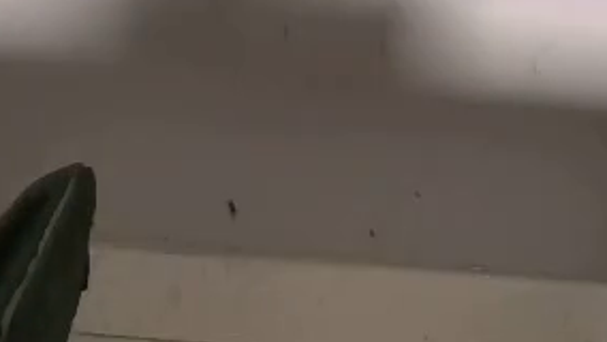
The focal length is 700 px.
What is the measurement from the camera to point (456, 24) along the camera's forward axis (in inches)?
12.56

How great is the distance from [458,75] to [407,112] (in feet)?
0.094

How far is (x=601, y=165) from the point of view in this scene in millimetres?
311

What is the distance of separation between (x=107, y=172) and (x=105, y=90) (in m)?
0.036

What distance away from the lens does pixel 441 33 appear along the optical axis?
0.318m

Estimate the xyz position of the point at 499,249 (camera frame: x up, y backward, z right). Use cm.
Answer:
(-3.5, -30.4, 8.6)

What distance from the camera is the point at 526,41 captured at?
0.319 meters

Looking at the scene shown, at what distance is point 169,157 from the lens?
12.05 inches

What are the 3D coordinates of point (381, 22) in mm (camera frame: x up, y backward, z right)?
(66, -318, 35)

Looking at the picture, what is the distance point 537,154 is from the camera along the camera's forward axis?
312mm

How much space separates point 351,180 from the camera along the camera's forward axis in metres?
0.308

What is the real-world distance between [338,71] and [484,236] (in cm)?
9.7

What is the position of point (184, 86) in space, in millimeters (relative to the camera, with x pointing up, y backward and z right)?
(37, -312, -52)

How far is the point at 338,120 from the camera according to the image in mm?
312

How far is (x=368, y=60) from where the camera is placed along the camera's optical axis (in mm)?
316

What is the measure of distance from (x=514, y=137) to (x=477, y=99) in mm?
24

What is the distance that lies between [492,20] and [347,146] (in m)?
0.088

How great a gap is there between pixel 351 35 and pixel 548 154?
0.337 ft
